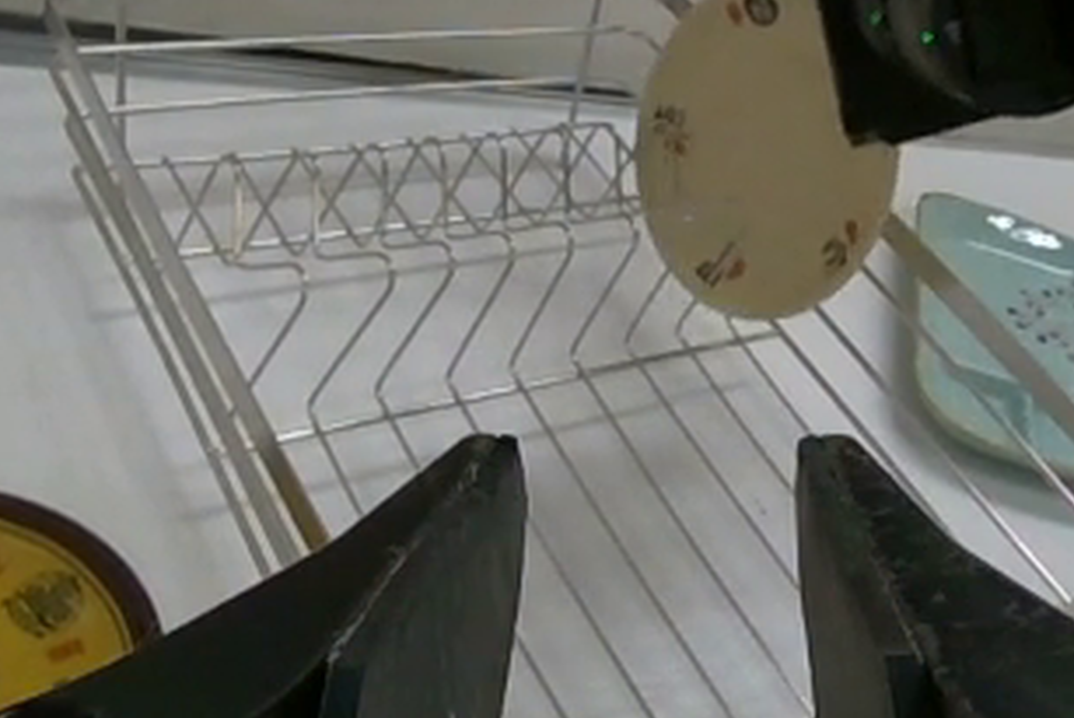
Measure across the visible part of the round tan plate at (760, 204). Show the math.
Actual size ≈ 12.9 cm
Edges: (682, 24), (827, 296)
Apparent size = sqrt((827 - 682)^2 + (296 - 24)^2) = 308 px
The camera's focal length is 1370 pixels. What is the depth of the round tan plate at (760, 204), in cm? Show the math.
Depth = focal length * actual size / apparent size = 1370 * 12.9 / 308 = 57.4 cm
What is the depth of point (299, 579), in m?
0.101
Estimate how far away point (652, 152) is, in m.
0.576
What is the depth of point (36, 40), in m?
0.674
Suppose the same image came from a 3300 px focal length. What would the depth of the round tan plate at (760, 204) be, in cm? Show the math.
Depth = focal length * actual size / apparent size = 3300 * 12.9 / 308 = 138.2 cm
